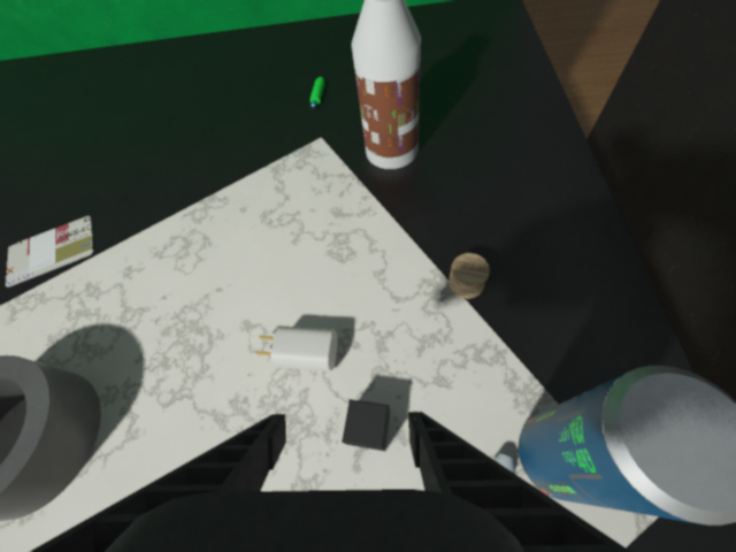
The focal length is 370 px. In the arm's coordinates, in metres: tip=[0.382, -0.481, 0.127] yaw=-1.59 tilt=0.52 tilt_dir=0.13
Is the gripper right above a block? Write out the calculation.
Block: pixel (366, 424)
Going straight down, the gripper lands at: (370, 444)
Error right in the image ≈ -0.002 m
Error up in the image ≈ 0.012 m
Image right, in the arm's axes = (cos(yaw), sin(yaw)) = (cos(-1.59), sin(-1.59)) = (-0.019, -1.000)
Image up, in the arm's axes = (-sin(yaw), cos(yaw)) = (1.000, -0.019)
Move = error right × image right + error up × image up = -0.002 × (-0.019, -1.000) + 0.012 × (1.000, -0.019) = (0.012, 0.002) m
Target = tip + move = (0.382, -0.481) + (0.012, 0.002) = (0.394, -0.479) m
Length of the move = √(0.012² + 0.002²) = 0.012 m
Lined up (within 0.02 m)? 0.012 < 0.02, so yes
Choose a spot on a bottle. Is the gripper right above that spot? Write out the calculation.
Bottle: pixel (388, 81)
Going straight down, the gripper lands at: (370, 444)
Error right in the image ≈ 0.027 m
Error up in the image ≈ 0.266 m
Image right, in the arm's axes = (cos(yaw), sin(yaw)) = (cos(-1.59), sin(-1.59)) = (-0.019, -1.000)
Image up, in the arm's axes = (-sin(yaw), cos(yaw)) = (1.000, -0.019)
Move = error right × image right + error up × image up = 0.027 × (-0.019, -1.000) + 0.266 × (1.000, -0.019) = (0.265, -0.032) m
Target = tip + move = (0.382, -0.481) + (0.265, -0.032) = (0.647, -0.513) m
Length of the move = √(0.265² + (-0.032)²) = 0.267 m
Lined up (within 0.02 m)? 0.267 ≥ 0.02, so no
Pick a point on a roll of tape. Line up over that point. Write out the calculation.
Roll of tape: pixel (45, 432)
Going straight down, the gripper lands at: (370, 444)
Error right in the image ≈ -0.213 m
Error up in the image ≈ 0.011 m
Image right, in the arm's axes = (cos(yaw), sin(yaw)) = (cos(-1.59), sin(-1.59)) = (-0.019, -1.000)
Image up, in the arm's axes = (-sin(yaw), cos(yaw)) = (1.000, -0.019)
Move = error right × image right + error up × image up = -0.213 × (-0.019, -1.000) + 0.011 × (1.000, -0.019) = (0.015, 0.213) m
Target = tip + move = (0.382, -0.481) + (0.015, 0.213) = (0.397, -0.268) m
Length of the move = √(0.015² + 0.213²) = 0.214 m
Lined up to begin with (within 0.02 m)? 0.214 ≥ 0.02, so no
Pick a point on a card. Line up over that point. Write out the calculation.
Card: pixel (48, 251)
Going straight down, the gripper lands at: (370, 444)
Error right in the image ≈ -0.331 m
Error up in the image ≈ 0.192 m
Image right, in the arm's axes = (cos(yaw), sin(yaw)) = (cos(-1.59), sin(-1.59)) = (-0.019, -1.000)
Image up, in the arm's axes = (-sin(yaw), cos(yaw)) = (1.000, -0.019)
Move = error right × image right + error up × image up = -0.331 × (-0.019, -1.000) + 0.192 × (1.000, -0.019) = (0.198, 0.327) m
Target = tip + move = (0.382, -0.481) + (0.198, 0.327) = (0.580, -0.154) m
Length of the move = √(0.198² + 0.327²) = 0.382 m
Lined up to begin with (within 0.02 m)? 0.382 ≥ 0.02, so no
